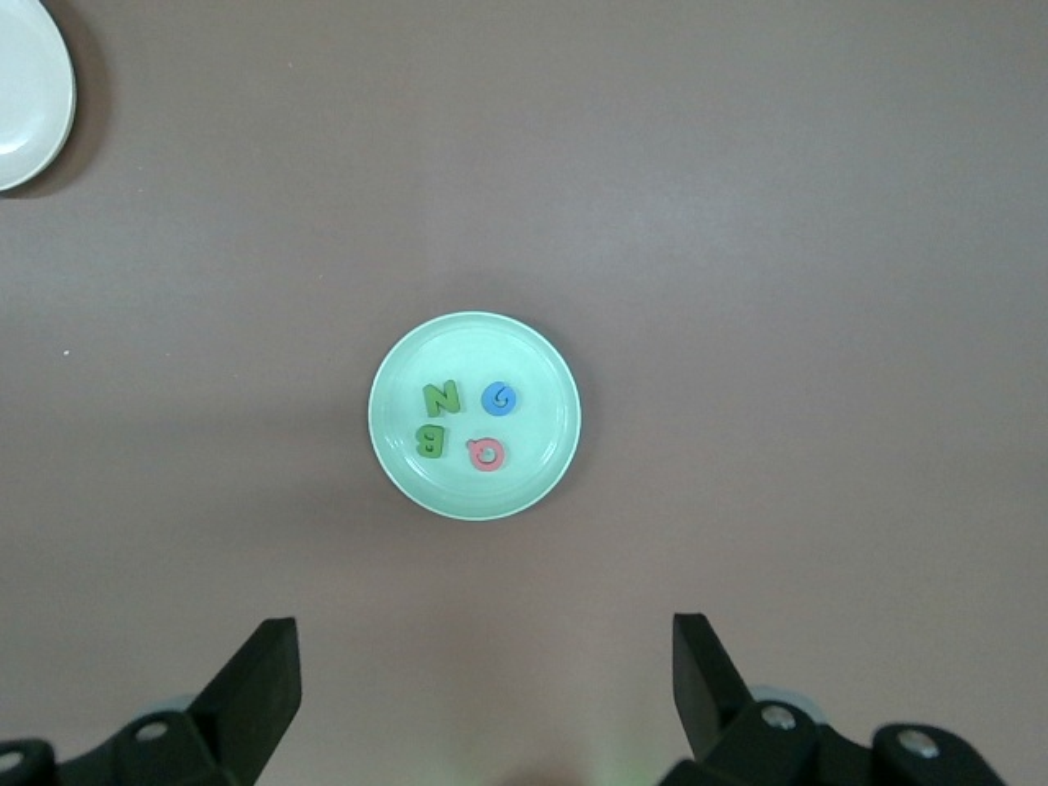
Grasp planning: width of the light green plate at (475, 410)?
19.8 cm

